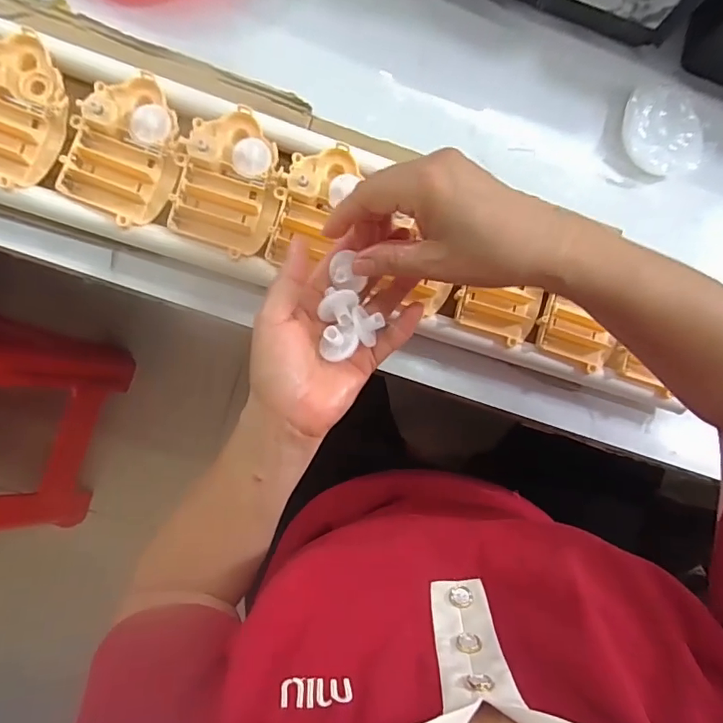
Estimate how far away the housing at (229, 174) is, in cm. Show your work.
Edges: (238, 107), (238, 258)
Actual span ~ 10.8 cm
Apparent span = 258 - 107 = 151 px
Focal length ~ 500 px
Depth = focal length * actual span / apparent span = 500 * 10.8 / 151 = 35.8 cm
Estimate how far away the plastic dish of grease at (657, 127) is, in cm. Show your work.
Edges: (661, 87), (661, 179)
Actual span ~ 7.9 cm
Apparent span = 179 - 87 = 92 px
Depth = focal length * actual span / apparent span = 500 * 7.9 / 92 = 42.9 cm
